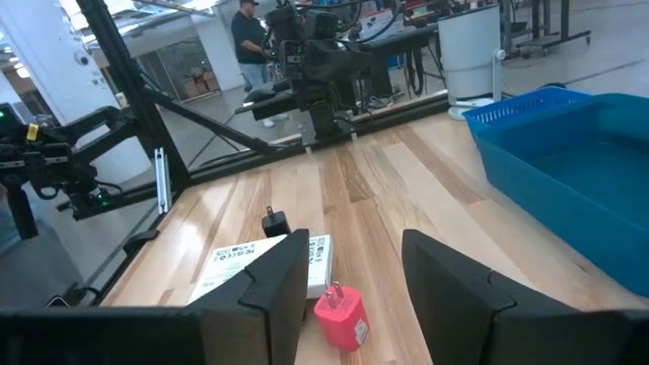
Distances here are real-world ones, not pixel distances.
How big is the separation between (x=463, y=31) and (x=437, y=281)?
2.061 feet

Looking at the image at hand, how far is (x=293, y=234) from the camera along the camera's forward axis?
0.10 metres

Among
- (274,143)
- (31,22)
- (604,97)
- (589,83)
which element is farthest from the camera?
(31,22)

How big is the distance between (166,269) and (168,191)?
11.28 inches

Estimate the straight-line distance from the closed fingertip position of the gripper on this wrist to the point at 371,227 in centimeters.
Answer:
32.2

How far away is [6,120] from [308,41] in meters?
0.62

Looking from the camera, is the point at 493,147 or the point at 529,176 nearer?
the point at 529,176

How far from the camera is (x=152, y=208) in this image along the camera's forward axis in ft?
2.36

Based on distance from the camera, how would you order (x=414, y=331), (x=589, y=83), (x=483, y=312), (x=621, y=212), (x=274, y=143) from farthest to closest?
(x=589, y=83) → (x=274, y=143) → (x=621, y=212) → (x=414, y=331) → (x=483, y=312)

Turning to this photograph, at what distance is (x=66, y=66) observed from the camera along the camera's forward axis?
3322 mm

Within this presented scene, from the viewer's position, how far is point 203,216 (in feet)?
2.00

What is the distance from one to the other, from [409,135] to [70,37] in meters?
4.12

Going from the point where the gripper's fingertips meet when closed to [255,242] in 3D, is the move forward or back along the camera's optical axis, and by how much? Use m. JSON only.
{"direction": "forward", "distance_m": 0.243}

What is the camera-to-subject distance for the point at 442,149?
57.2cm

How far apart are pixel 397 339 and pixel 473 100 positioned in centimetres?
53.7

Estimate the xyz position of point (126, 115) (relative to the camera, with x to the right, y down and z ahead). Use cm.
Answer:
(-56.3, -19.4, 92.3)

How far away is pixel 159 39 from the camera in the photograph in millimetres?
4046

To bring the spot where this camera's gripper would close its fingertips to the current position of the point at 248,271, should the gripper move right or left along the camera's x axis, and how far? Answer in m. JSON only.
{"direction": "left", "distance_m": 0.028}

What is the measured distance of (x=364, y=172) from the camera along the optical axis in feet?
1.90

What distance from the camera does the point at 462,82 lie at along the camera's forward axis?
64.1 cm

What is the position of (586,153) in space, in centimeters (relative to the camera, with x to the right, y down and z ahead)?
(34.4, -4.0, 43.0)

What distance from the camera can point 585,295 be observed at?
26.0 cm

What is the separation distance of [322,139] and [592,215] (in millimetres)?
548

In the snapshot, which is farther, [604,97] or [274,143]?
[274,143]

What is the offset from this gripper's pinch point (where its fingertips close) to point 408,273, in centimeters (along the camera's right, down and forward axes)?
(1.5, 0.9, -0.8)

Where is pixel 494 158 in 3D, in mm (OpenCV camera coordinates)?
(203, -30, 393)

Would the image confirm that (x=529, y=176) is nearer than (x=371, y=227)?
Yes
